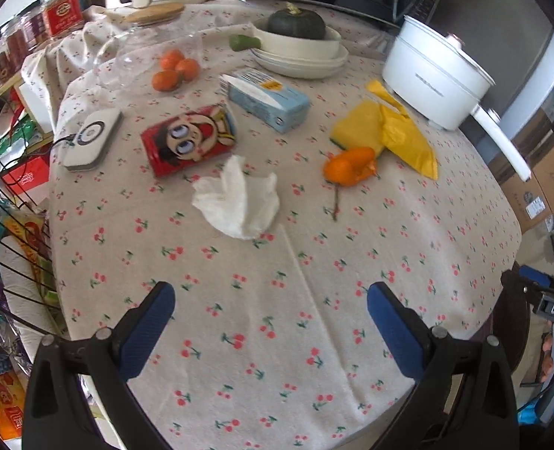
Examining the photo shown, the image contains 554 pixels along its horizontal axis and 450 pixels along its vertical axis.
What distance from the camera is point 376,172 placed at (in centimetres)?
26.0

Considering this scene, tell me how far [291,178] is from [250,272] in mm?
104

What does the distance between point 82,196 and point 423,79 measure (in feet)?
1.780

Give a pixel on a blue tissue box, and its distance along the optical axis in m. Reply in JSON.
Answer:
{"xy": [267, 99], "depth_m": 0.228}

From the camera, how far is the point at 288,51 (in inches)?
10.67

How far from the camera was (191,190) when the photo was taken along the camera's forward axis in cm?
20.3

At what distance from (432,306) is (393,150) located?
18.3cm

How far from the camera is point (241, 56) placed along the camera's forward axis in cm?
32.3

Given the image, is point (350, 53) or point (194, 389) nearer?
point (194, 389)

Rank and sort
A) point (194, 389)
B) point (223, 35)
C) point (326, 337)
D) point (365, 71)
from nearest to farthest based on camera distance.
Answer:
point (194, 389), point (326, 337), point (223, 35), point (365, 71)

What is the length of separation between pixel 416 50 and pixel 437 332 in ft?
1.489

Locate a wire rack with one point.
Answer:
(8, 246)

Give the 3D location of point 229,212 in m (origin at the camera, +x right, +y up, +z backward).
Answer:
(-0.035, 0.009, -0.165)

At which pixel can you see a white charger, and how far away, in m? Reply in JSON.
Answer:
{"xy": [92, 138], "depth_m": 0.190}

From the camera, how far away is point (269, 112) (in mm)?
236

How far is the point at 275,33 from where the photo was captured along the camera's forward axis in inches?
10.70

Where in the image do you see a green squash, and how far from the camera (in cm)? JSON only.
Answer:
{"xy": [296, 25], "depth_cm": 25.2}

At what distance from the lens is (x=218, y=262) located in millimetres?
181

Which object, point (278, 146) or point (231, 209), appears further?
point (278, 146)

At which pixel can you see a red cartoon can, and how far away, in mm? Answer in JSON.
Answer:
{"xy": [191, 138], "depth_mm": 179}

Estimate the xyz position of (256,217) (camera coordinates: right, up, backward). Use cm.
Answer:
(-1.7, 0.6, -18.8)

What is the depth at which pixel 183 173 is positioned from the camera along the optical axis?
0.209 m

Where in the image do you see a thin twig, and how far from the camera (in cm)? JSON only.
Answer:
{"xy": [335, 205], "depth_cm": 22.6}
